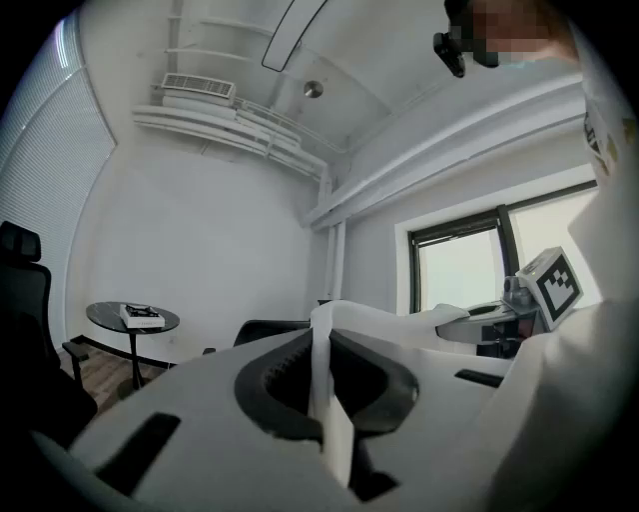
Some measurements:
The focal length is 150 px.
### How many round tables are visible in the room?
One

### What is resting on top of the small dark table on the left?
A white box

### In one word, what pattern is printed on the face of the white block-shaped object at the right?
Checkered

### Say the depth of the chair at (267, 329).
The chair at (267, 329) sits about 1.7 feet away.

